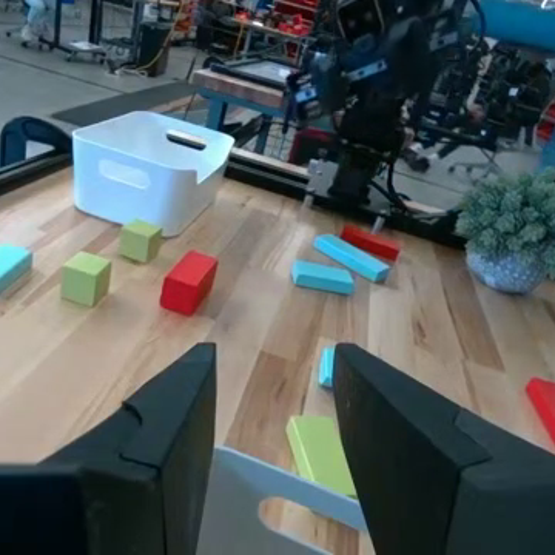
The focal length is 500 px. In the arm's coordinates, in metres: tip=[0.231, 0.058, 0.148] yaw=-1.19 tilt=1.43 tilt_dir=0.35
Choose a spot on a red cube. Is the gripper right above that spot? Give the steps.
Red cube: pixel (188, 281)
Where the gripper would land: below the image
Offset right in the image ≈ -0.024 m
Offset up in the image ≈ 0.270 m
Image right, in the arm's axes = (cos(yaw), sin(yaw)) = (cos(-1.19), sin(-1.19)) = (0.372, -0.928)
Image up, in the arm's axes = (-sin(yaw), cos(yaw)) = (0.928, 0.372)
Move = offset right · image right + offset up · image up = -0.024 · (0.372, -0.928) + 0.270 · (0.928, 0.372) = (0.242, 0.123) m
Goal = tip + move = (0.231, 0.058) + (0.242, 0.123) = (0.473, 0.181) m
Length of the move = √(0.242² + 0.123²) = 0.271 m
Lined up (within 0.02 m)? 0.271 ≥ 0.02, so no
